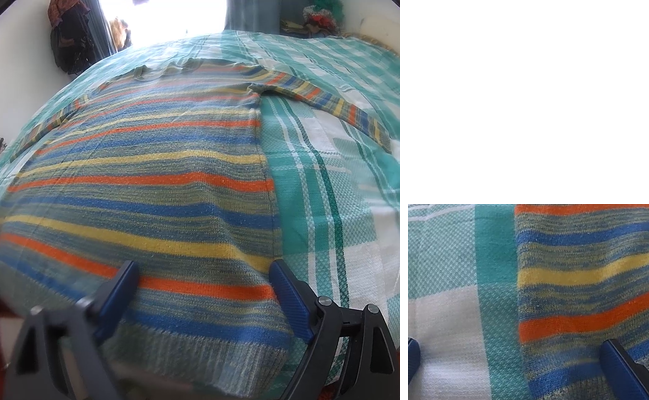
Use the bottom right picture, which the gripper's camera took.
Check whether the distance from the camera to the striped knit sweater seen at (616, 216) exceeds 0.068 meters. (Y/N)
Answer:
Y
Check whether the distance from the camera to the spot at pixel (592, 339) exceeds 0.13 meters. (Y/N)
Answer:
N
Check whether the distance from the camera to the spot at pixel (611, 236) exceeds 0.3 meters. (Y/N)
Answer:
N
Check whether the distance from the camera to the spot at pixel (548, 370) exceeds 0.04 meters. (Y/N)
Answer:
Y
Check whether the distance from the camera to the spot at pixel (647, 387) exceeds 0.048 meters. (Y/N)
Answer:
Y
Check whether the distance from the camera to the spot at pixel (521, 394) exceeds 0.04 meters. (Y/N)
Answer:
Y
